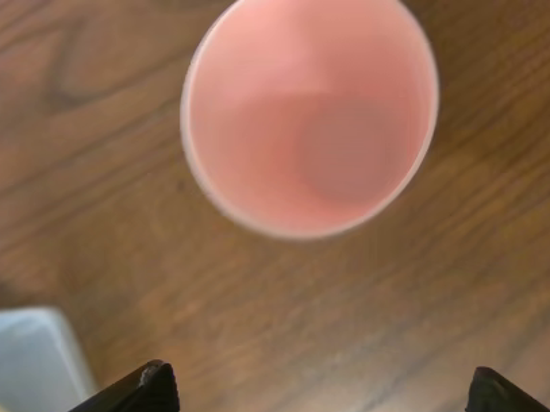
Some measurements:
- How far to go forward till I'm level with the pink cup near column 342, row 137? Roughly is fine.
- 0.13 metres or so.
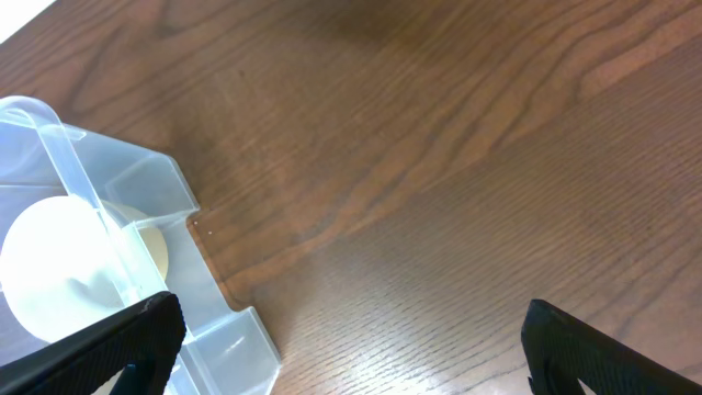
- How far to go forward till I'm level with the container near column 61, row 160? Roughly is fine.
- 0.13 metres or so.
